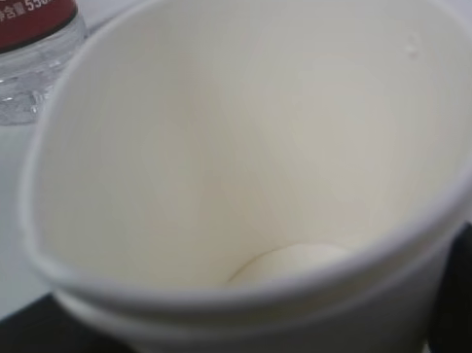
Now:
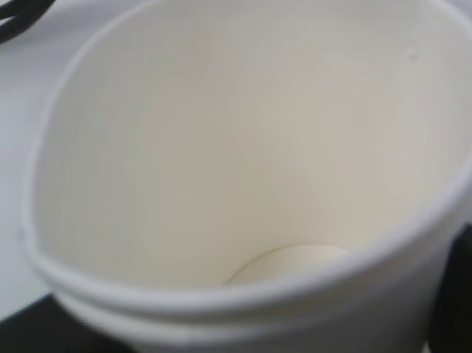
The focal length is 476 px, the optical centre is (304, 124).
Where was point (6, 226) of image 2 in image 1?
out of view
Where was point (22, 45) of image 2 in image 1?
out of view
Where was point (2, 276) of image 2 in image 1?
out of view
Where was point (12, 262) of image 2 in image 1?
out of view
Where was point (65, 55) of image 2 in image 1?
out of view
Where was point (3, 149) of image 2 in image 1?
out of view
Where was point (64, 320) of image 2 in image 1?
on the gripper
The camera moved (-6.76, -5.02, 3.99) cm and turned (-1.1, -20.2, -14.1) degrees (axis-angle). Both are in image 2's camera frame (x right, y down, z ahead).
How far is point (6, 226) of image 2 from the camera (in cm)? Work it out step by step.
In image 1: out of view, so can't triangulate
Depth ≈ 21.1 cm
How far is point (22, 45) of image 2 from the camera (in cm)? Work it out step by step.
In image 1: out of view, so can't triangulate
Depth ≈ 36.8 cm
